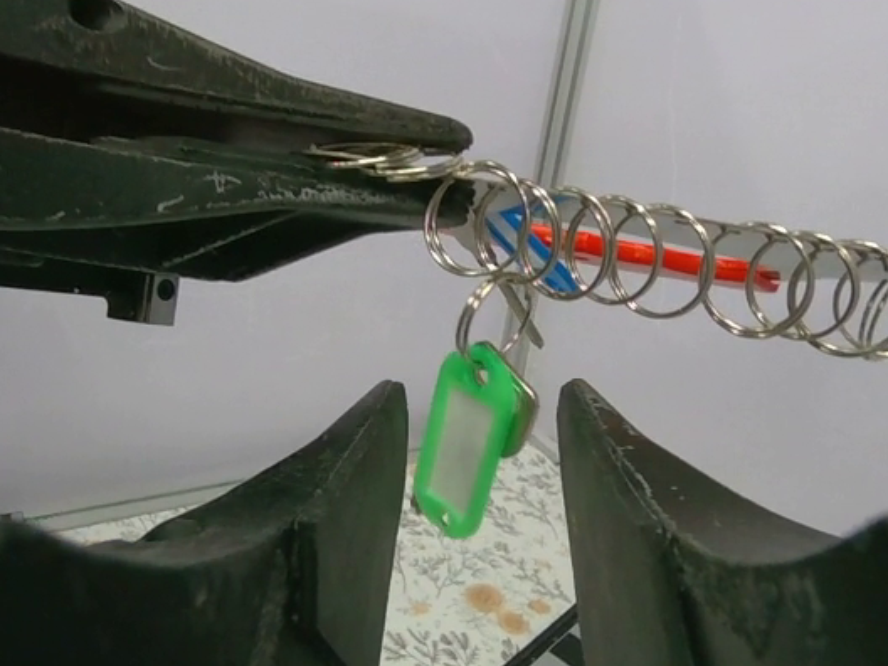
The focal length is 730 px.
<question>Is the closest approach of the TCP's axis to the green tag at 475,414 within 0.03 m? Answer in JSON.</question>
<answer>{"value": true}</answer>
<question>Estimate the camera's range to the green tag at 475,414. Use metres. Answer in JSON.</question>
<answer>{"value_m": 0.165}</answer>
